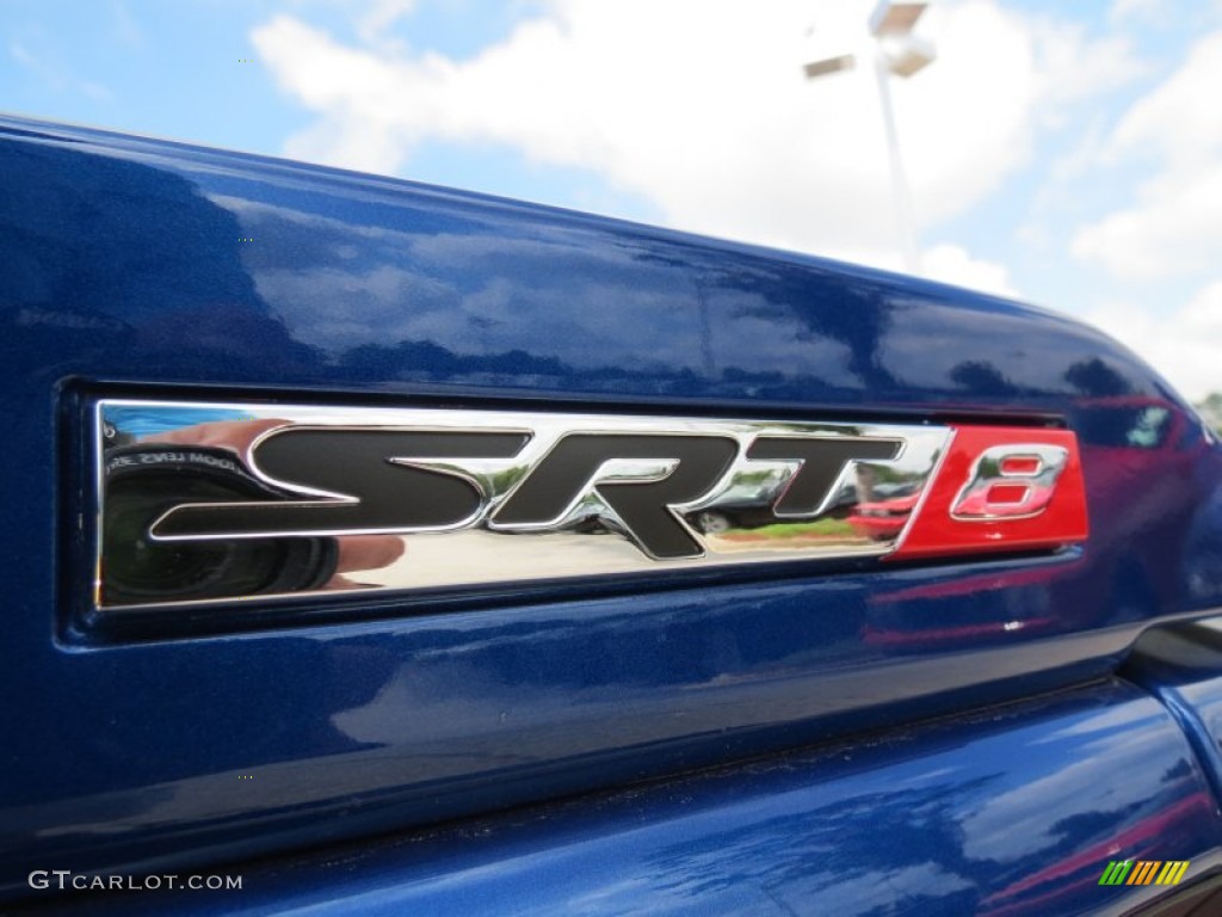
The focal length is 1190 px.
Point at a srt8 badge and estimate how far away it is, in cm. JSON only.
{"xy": [542, 494], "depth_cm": 19.8}
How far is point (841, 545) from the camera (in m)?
0.23
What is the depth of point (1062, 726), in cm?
25.0
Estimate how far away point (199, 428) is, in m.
0.17
